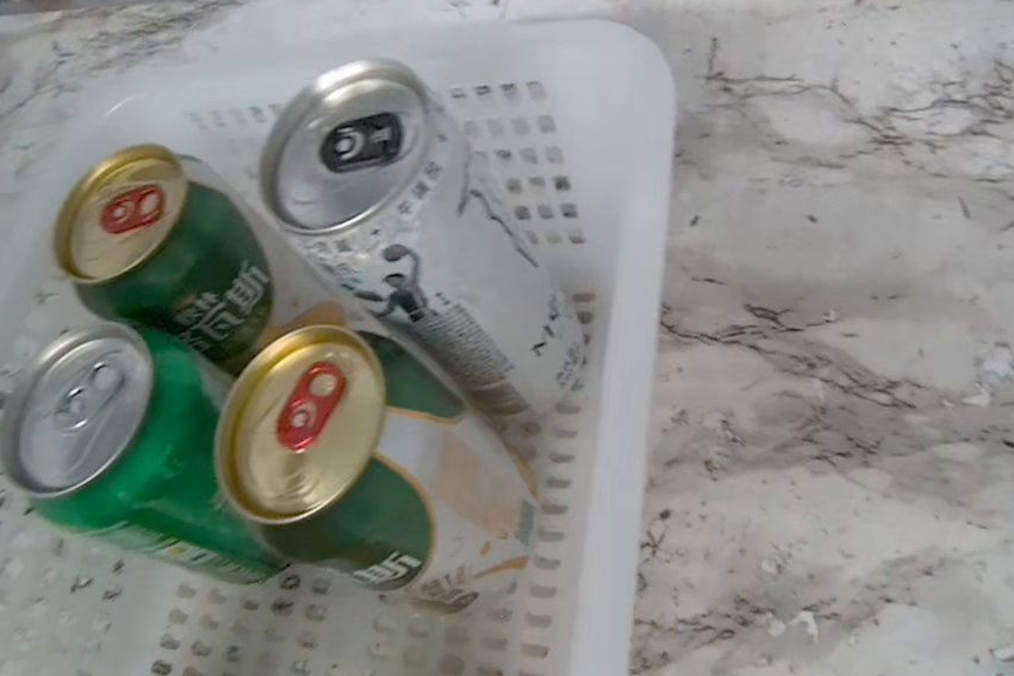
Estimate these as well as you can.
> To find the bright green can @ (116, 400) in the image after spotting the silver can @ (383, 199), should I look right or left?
Left
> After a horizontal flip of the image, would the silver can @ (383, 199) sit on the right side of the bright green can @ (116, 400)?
No
